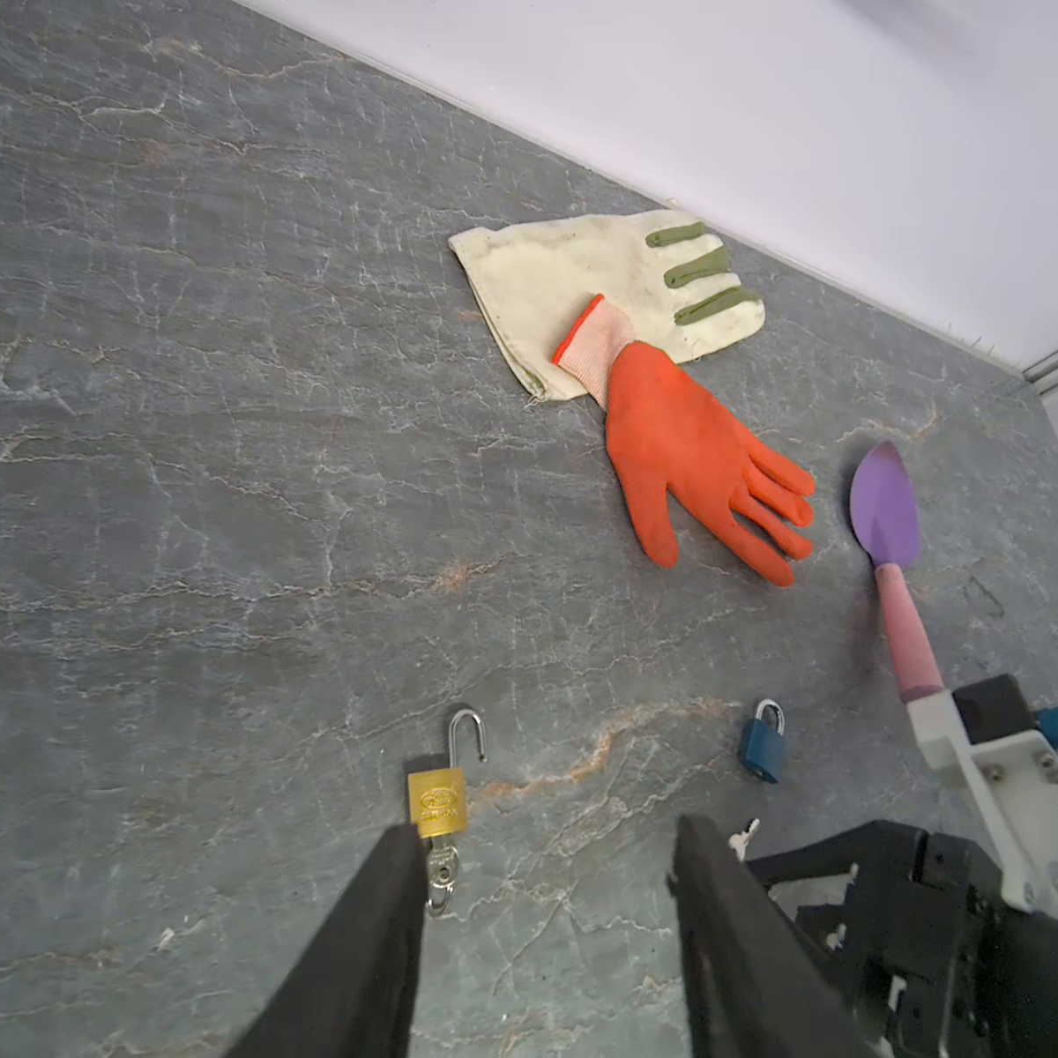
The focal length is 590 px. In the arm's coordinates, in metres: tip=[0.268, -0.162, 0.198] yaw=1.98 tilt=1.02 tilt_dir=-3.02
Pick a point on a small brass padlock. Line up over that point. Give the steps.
Small brass padlock: pixel (436, 787)
Where the gripper would land: (340, 863)
Gap right in the image: about 0.036 m
Gap up in the image: about 0.027 m
Image right, in the arm's axes = (cos(yaw), sin(yaw)) = (cos(1.98), sin(1.98)) = (-0.398, 0.917)
Image up, in the arm's axes = (-sin(yaw), cos(yaw)) = (-0.917, -0.398)
Move = gap right * image right + gap up * image up = 0.036 * (-0.398, 0.917) + 0.027 * (-0.917, -0.398) = (-0.039, 0.022) m
New position = tip + move = (0.268, -0.162) + (-0.039, 0.022) = (0.229, -0.140) m
Distance to move = sqrt((-0.039)^2 + 0.022^2) = 0.045 m
Lined up before moving (within 0.02 m)? 0.045 >= 0.02, so no
